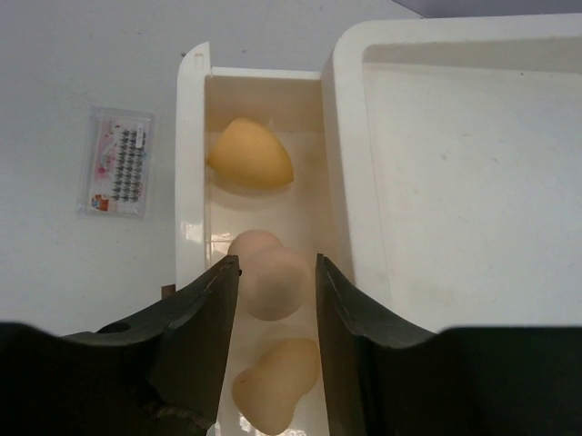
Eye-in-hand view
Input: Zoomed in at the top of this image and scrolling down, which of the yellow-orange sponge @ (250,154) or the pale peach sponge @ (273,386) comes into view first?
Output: the yellow-orange sponge
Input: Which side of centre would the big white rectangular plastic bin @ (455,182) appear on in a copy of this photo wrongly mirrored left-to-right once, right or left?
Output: left
